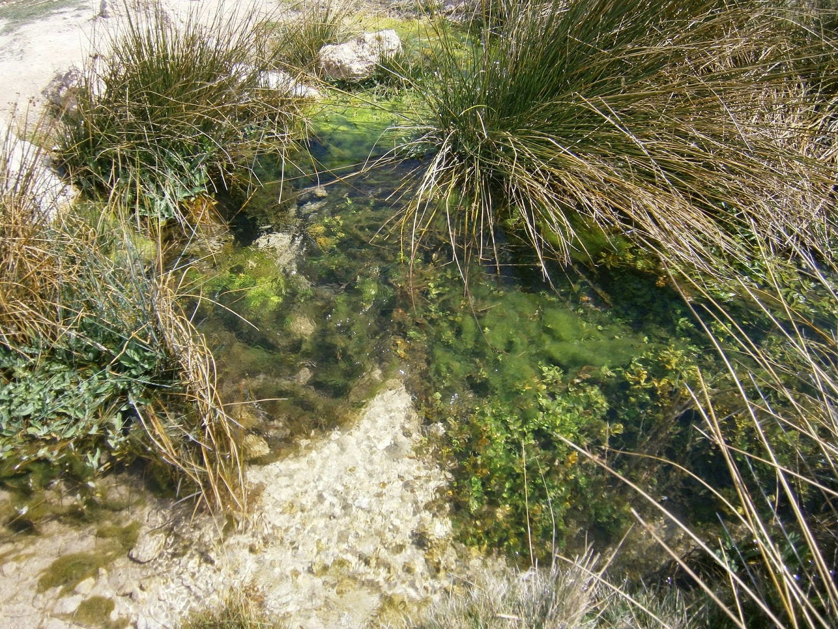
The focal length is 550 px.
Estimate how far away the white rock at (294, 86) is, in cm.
341.0
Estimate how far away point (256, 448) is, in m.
1.968
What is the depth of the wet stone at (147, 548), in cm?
172.1
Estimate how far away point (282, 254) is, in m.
2.746
